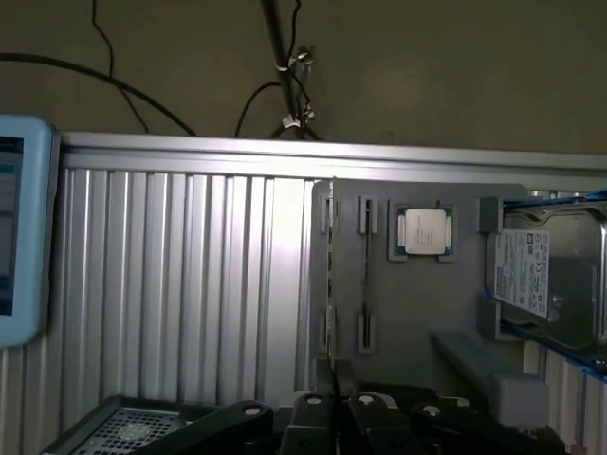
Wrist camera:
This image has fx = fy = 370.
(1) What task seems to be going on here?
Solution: The gripper seems to be handling computer parts held in a fixture, perhaps to pick up or place one of them.
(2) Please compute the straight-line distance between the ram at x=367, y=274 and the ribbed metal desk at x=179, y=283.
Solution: 0.185 m
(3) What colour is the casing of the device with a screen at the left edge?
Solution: The casing is light blue.
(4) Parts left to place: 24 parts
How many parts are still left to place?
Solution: 24 parts
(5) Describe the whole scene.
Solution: A dark gripper reaches over a ribbed silvery metal surface holding a grey fixture with computer parts, including a processor and a hard drive. A device with a screen sits at the left edge, and dark cables run across the plain area beyond the metal surface.
